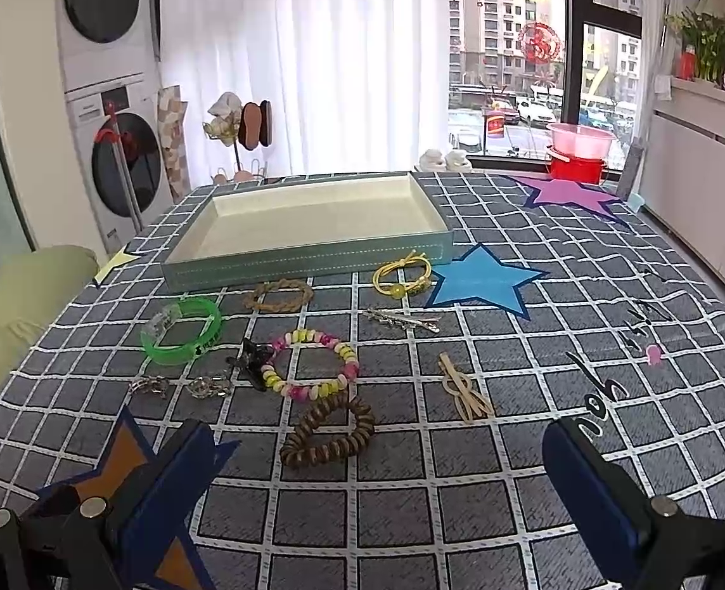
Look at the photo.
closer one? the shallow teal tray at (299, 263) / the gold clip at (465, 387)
The gold clip.
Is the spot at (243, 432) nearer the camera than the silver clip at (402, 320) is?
Yep.
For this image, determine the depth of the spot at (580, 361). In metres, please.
About 0.253 m.
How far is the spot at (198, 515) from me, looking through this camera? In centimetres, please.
About 17.5 cm.
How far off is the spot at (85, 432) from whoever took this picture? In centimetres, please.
About 22.0 cm.
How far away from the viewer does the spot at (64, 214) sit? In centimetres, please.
About 89.2 cm.
